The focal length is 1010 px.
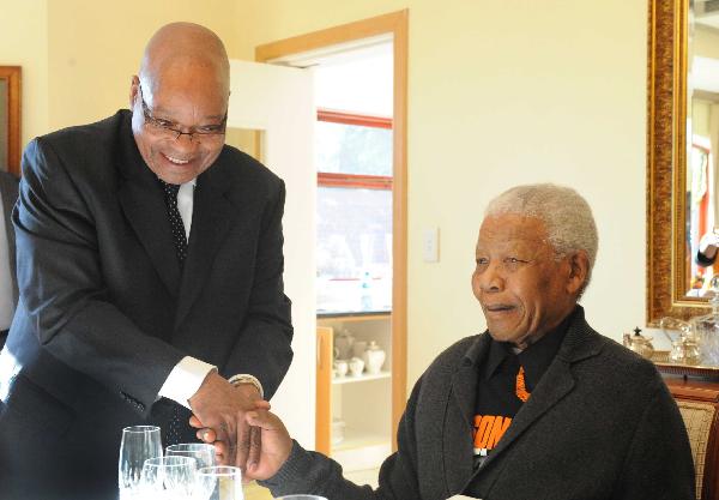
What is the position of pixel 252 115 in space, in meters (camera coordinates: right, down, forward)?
(-0.46, -0.57, 4.33)

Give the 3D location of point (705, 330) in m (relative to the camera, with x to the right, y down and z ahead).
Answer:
(0.91, 0.21, 2.66)

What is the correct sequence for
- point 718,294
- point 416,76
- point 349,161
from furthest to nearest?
point 349,161, point 416,76, point 718,294

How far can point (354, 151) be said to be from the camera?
22.8 feet

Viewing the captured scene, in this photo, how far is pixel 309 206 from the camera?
4.54 metres

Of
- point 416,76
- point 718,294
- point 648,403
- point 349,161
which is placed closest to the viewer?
point 648,403

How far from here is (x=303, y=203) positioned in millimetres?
4523

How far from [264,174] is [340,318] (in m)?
3.78

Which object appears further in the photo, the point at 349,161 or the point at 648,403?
the point at 349,161

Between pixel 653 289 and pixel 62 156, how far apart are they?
1.82m

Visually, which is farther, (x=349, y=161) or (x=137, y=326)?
(x=349, y=161)

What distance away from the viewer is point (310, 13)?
428 centimetres

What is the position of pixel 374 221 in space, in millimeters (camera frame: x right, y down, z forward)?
(104, -200, 7051)

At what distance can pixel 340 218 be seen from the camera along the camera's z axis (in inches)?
271

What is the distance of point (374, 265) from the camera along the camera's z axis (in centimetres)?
699

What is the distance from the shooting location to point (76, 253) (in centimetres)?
187

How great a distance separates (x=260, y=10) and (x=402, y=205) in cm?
130

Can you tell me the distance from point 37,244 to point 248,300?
44 centimetres

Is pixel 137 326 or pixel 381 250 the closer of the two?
pixel 137 326

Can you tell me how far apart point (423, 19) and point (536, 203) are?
2052 mm

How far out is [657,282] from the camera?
9.84ft

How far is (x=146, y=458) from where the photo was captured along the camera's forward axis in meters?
1.45

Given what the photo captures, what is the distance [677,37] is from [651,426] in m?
1.62
